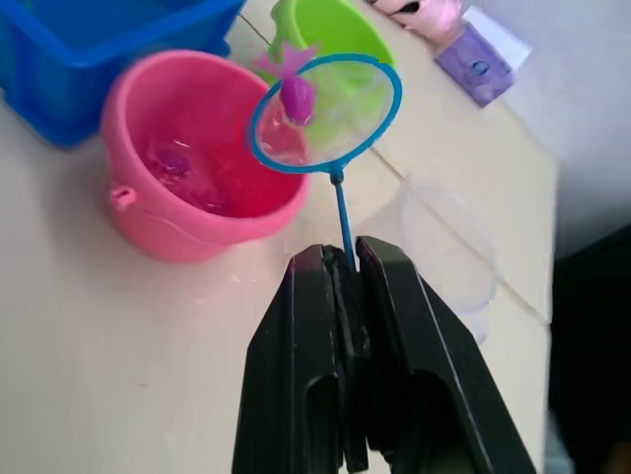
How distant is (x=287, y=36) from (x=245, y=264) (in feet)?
0.54

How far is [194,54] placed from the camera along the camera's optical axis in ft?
0.67

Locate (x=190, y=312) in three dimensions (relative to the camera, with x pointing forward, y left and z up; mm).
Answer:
(227, 74, -46)

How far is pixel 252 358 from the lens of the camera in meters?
0.06

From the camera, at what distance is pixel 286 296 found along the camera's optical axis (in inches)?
2.71

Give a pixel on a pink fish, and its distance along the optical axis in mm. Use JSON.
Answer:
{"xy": [296, 96], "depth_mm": 180}

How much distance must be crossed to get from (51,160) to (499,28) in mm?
666

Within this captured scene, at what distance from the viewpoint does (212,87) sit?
0.22 metres

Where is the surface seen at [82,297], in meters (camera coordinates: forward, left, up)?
(0.201, 0.123, -0.033)

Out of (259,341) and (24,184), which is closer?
(259,341)

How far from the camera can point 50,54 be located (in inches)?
6.86

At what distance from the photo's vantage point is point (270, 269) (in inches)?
10.31

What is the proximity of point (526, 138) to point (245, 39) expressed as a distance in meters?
0.55

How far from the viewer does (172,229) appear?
0.660 ft

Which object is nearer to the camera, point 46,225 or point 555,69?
point 46,225

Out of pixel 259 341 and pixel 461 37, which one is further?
pixel 461 37

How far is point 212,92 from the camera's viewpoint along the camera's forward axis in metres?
0.23

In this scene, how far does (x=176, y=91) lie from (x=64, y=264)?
0.368 feet
